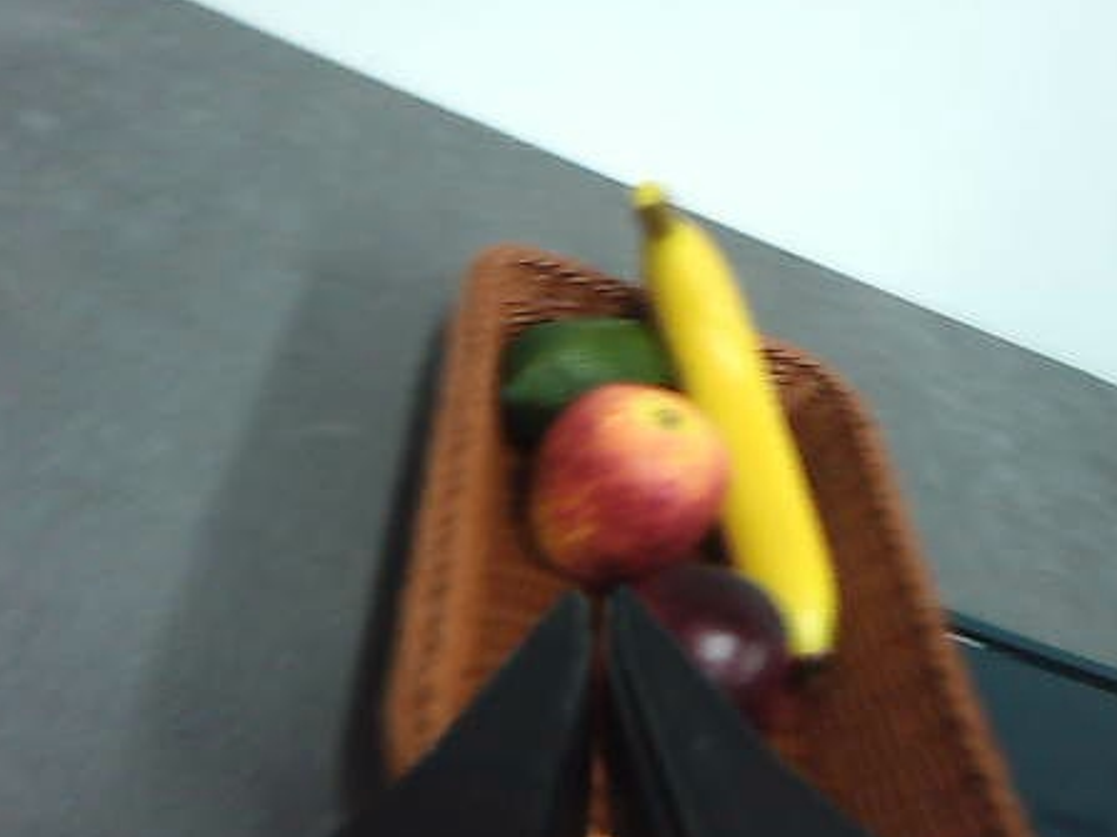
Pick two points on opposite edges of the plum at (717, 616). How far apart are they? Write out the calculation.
Physical size: about 5.0 cm
Endpoints: (669, 567), (785, 684)
Apparent size = sqrt((785 - 669)^2 + (684 - 567)^2) = 165 px
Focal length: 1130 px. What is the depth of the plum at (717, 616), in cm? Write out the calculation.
Distance from the camera = focal length * physical size / apparent size = 1130 * 5.0 / 165 = 34.2 cm
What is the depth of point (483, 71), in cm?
73.3
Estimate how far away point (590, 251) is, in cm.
67.4
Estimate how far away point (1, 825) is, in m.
0.274
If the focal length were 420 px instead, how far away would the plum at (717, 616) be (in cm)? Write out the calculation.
Distance from the camera = focal length * physical size / apparent size = 420 * 5.0 / 165 = 12.7 cm
